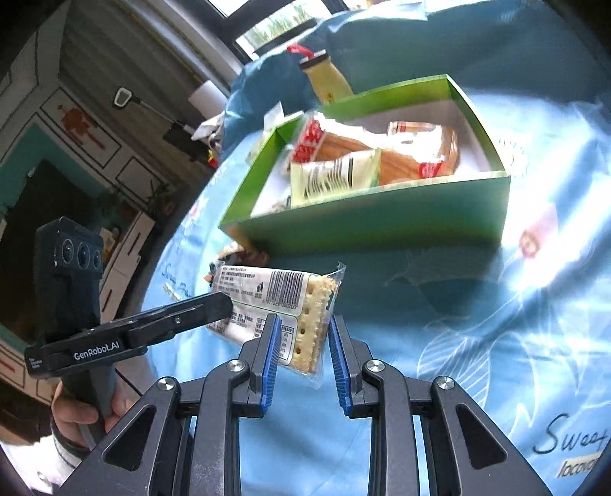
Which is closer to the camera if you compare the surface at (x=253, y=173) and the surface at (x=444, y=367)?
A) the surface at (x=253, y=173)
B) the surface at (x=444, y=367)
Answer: B
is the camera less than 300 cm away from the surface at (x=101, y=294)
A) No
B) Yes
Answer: B
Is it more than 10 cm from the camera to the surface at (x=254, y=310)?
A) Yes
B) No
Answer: A
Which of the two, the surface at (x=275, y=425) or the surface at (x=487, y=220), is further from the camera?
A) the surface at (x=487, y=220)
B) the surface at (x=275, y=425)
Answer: B
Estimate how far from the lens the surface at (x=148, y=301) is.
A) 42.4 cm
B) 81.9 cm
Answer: A
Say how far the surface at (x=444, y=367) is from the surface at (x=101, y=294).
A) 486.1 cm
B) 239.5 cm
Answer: B
